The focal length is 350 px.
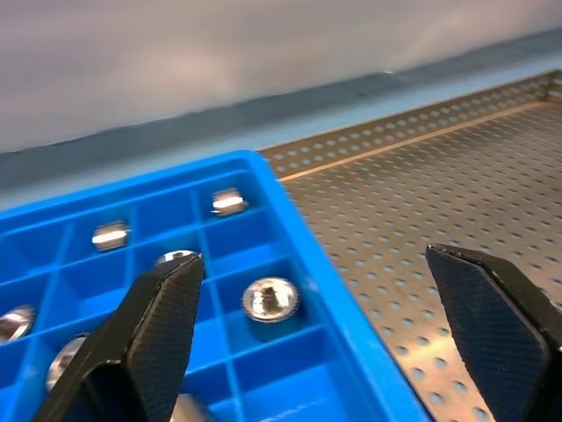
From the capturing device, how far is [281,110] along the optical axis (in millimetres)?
485

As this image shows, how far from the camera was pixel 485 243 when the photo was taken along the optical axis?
271 mm

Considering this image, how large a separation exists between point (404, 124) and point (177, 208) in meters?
0.267

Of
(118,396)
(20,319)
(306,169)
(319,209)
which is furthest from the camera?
(306,169)

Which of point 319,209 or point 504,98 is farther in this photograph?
point 504,98

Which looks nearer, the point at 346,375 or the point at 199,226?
the point at 346,375

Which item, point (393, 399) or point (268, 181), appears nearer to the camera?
point (393, 399)

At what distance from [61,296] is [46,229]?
0.064 m

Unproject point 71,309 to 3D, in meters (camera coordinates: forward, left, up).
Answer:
(0.227, 0.138, -0.064)

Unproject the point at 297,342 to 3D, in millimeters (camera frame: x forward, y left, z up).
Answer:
(175, -8, -65)

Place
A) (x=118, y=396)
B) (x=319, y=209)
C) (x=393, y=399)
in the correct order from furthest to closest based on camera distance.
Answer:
(x=319, y=209)
(x=393, y=399)
(x=118, y=396)

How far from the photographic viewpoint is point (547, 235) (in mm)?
271

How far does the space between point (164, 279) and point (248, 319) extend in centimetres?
13.1

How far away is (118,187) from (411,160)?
0.290 meters

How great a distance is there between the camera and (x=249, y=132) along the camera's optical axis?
0.447 m

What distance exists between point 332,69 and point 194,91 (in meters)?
0.213

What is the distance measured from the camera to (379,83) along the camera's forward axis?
0.531m

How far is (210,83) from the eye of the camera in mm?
497

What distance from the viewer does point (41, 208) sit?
25.3cm

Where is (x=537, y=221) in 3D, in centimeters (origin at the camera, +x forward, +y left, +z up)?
(28.3, -21.1, -0.7)

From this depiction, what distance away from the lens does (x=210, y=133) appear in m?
0.455

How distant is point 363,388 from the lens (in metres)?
0.140

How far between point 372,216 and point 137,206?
19.6 centimetres
